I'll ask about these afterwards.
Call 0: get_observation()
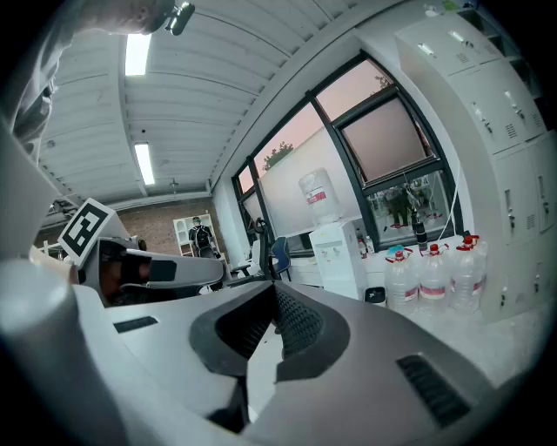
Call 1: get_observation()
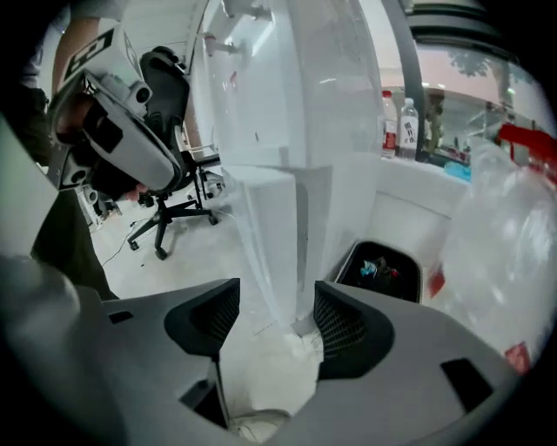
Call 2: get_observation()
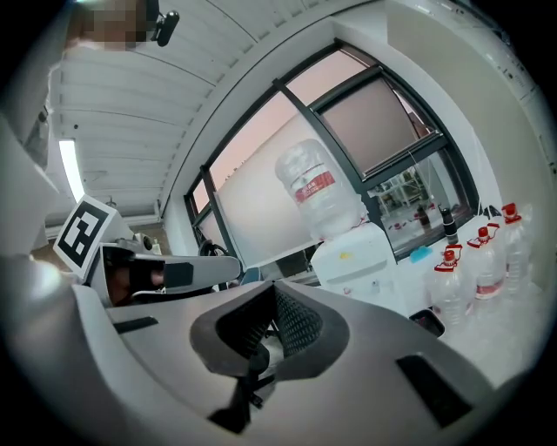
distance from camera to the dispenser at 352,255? around 0.4 meters
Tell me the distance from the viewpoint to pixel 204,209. around 2.2 meters
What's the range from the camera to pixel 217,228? around 2.1 meters
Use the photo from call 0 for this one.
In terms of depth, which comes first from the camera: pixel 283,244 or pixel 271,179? pixel 283,244
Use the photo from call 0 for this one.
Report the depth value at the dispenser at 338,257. around 0.9 meters
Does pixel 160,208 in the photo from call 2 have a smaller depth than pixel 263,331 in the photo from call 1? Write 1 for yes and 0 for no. 0
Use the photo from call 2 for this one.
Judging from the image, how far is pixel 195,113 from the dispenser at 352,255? around 2.4 meters
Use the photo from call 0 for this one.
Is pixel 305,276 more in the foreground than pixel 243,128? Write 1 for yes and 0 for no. 1
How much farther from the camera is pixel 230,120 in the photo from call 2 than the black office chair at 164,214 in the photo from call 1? 0.8 meters
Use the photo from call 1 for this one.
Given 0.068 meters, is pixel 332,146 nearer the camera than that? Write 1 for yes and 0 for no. 0
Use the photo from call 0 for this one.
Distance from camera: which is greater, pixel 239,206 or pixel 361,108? pixel 239,206
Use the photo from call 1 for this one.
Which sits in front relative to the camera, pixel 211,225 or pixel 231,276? pixel 231,276
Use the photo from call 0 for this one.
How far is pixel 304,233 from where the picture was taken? around 2.1 meters
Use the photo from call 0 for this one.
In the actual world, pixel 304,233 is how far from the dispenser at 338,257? around 1.2 meters
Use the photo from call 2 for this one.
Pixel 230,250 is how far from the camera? around 1.9 meters
